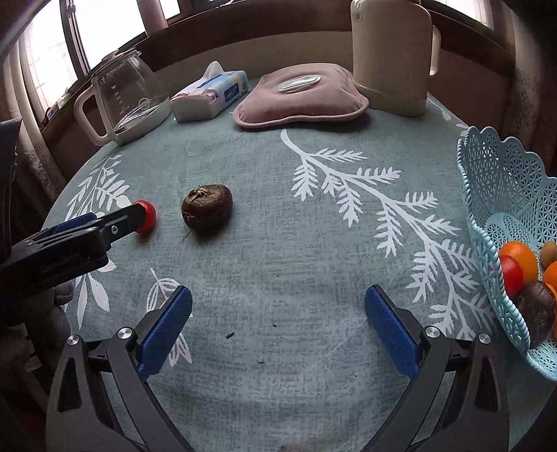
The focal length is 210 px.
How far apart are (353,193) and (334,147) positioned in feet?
0.207

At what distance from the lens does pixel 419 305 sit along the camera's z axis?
0.321 ft

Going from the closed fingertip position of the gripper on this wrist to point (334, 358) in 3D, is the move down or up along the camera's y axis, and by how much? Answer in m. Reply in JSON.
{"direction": "down", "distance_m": 0.031}

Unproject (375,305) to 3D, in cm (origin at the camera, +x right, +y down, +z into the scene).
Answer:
(5.0, 3.9, 9.5)

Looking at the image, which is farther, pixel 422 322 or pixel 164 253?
pixel 164 253

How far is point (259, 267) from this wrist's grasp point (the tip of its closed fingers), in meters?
0.017

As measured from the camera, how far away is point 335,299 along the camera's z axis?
0.367ft

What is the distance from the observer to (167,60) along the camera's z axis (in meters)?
0.381

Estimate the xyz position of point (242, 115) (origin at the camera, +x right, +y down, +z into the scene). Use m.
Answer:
(-0.042, -0.141, 0.242)

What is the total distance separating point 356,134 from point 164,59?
1.793 ft

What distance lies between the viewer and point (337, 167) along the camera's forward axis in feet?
0.566

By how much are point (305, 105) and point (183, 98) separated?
20.5 centimetres

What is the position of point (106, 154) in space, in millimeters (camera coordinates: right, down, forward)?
(-355, -153, 325)

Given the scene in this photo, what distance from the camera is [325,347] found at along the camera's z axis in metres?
0.097

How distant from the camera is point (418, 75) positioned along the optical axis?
18.5 cm

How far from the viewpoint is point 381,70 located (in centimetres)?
20.1

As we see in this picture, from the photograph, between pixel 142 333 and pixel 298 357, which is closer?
pixel 142 333

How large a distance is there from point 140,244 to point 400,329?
19.8 centimetres

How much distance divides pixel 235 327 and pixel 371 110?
292 mm

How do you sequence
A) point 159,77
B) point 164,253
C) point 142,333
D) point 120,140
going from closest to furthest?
point 142,333
point 164,253
point 120,140
point 159,77

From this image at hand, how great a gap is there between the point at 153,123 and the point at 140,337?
42.2 cm

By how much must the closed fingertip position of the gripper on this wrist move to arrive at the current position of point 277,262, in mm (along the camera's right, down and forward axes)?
(0, -15, 3)

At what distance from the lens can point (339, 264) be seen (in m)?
0.124

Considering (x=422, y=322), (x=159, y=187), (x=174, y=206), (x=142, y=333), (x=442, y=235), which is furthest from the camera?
(x=159, y=187)

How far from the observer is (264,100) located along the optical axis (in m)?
0.234

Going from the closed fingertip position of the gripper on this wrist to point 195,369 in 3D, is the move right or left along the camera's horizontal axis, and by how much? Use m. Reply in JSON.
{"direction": "left", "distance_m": 0.048}

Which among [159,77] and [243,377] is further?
[159,77]
